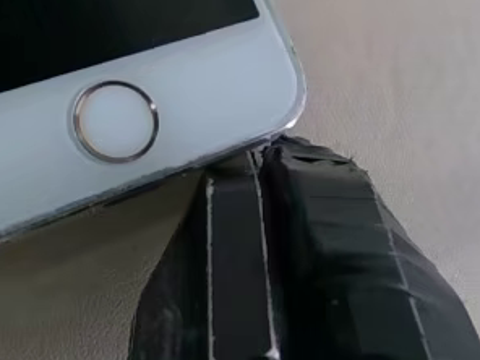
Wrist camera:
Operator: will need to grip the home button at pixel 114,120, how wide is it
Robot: Approximately 0.5 in.
